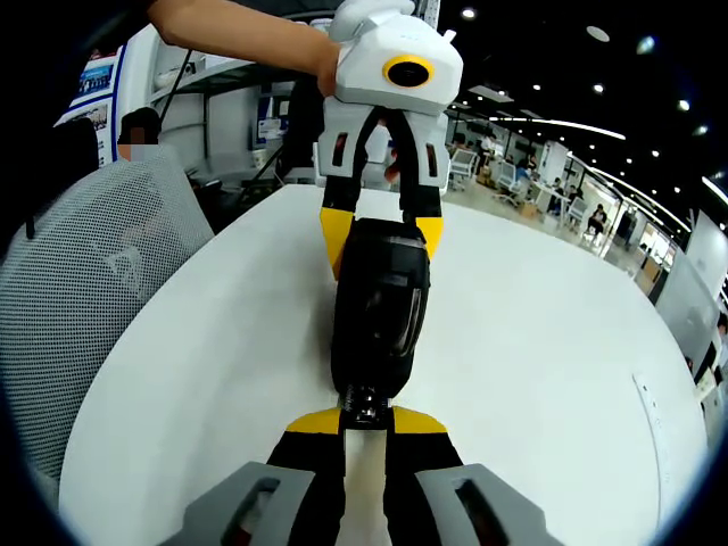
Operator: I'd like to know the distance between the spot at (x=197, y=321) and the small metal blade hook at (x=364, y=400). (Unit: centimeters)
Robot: 14.4 centimeters
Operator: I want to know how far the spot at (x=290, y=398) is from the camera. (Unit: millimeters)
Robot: 126 millimeters
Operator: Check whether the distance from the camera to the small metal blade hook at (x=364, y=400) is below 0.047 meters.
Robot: No
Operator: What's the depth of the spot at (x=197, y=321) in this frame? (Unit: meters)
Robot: 0.157 meters
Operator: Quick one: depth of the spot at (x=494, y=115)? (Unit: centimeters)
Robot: 364.6 centimeters
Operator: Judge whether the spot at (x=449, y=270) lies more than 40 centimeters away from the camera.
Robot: No
